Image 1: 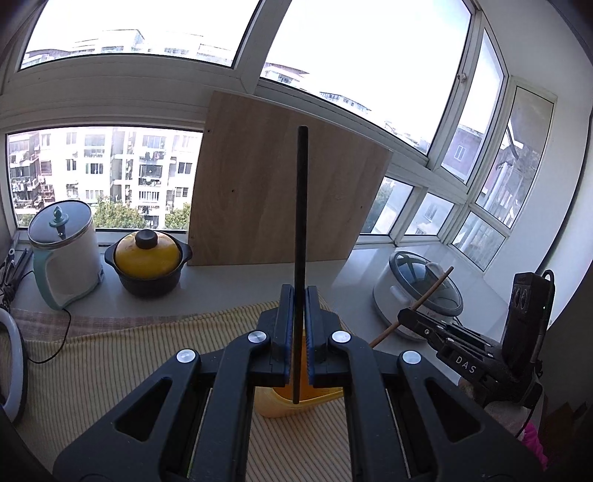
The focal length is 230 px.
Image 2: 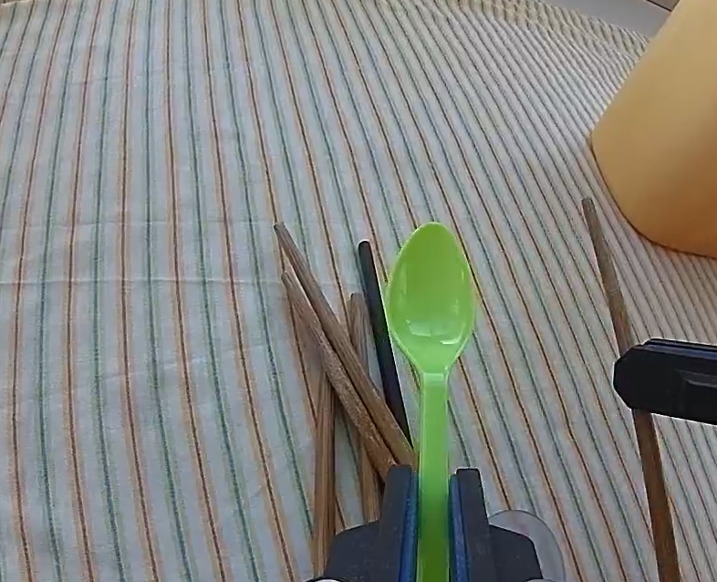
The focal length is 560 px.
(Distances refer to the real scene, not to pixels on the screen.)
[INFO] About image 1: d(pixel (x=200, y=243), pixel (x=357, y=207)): 47.5 centimeters
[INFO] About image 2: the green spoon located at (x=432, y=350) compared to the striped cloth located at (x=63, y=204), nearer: the green spoon
